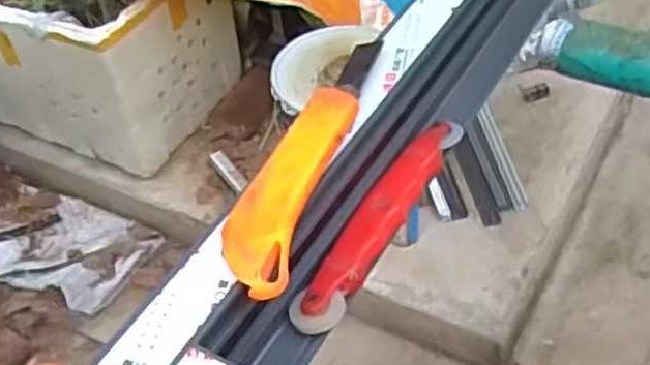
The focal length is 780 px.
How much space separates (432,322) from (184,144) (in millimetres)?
777

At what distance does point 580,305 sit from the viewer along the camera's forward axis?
1653 mm

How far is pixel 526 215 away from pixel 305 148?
1342mm

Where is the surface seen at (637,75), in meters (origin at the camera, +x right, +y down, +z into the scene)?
(0.250, -0.086, 0.630)

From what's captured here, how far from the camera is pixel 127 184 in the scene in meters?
1.829

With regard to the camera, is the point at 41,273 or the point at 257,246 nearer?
the point at 257,246

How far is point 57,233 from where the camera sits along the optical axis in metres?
1.896

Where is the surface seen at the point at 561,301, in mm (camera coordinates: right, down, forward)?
(494, 248, 1652)

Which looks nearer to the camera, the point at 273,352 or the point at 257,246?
the point at 257,246

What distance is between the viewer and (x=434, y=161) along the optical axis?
0.520m

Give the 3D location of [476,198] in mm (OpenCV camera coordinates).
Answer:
(329, 33, 1705)

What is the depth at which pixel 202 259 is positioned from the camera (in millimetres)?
404

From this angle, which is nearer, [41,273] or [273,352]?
[273,352]

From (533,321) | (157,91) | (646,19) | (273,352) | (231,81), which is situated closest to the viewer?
(273,352)

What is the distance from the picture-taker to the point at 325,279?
1.500ft

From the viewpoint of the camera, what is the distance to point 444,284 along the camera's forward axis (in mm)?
1564

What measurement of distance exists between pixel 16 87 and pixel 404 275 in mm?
1031

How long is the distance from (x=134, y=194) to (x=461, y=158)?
2.468 feet

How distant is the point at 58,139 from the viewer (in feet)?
6.317

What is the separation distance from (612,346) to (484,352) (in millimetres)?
284

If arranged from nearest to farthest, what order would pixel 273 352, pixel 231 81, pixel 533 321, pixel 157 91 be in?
pixel 273 352 → pixel 533 321 → pixel 157 91 → pixel 231 81

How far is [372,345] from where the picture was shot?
5.275 ft

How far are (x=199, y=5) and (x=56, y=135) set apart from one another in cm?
49.0
